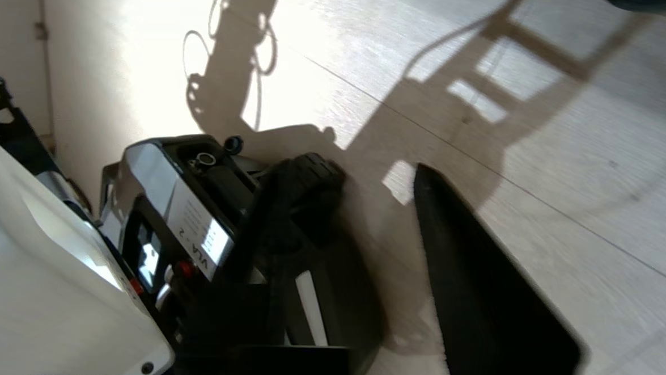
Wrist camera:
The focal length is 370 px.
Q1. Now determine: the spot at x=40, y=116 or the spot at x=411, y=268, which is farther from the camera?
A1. the spot at x=40, y=116

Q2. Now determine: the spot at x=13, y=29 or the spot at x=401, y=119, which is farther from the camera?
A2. the spot at x=13, y=29

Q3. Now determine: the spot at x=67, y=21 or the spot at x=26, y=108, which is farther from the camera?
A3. the spot at x=26, y=108

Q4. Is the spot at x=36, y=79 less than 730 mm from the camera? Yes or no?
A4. no

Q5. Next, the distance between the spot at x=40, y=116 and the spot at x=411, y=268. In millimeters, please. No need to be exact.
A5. about 1554 mm

